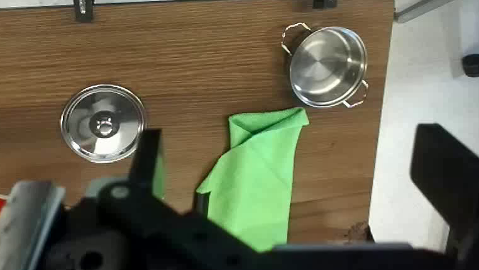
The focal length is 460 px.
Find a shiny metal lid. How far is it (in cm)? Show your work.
Position in the image: (104, 112)
Edge pixels: (86, 158), (118, 85)
Apparent span = sqrt((118 - 86)^2 + (158 - 85)^2) = 80 px
Actual span ≈ 9.5 cm
Depth = focal length * actual span / apparent span = 460 * 9.5 / 80 = 54.6 cm
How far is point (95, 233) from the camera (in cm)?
10.9
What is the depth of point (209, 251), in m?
0.088
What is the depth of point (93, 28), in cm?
49.5
